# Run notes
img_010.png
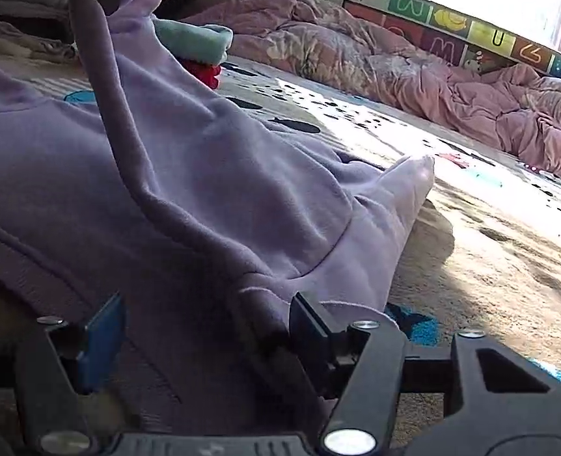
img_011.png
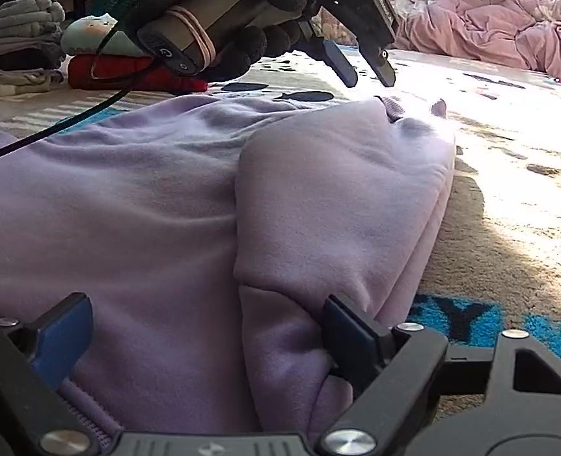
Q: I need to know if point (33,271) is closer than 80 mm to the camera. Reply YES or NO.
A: NO
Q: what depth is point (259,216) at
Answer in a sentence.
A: I'd say 204 mm.
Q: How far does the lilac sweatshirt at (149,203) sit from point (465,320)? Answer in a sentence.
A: I get 174 mm.
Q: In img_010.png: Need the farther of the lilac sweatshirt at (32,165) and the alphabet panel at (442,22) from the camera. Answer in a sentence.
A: The alphabet panel sits farther back.
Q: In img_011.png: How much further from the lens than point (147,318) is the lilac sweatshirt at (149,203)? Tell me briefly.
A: 84 mm, approximately.
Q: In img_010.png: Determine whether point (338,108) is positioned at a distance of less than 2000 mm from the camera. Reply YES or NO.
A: YES
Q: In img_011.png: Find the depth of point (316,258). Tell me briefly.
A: About 180 mm from the camera.
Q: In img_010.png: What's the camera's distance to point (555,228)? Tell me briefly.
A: Estimated at 607 mm.
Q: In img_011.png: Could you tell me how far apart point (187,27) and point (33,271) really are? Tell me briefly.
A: Approximately 160 mm.
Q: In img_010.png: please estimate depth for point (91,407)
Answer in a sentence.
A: The camera is 147 mm from point (91,407).
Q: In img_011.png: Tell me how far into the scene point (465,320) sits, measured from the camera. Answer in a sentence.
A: Its depth is about 201 mm.
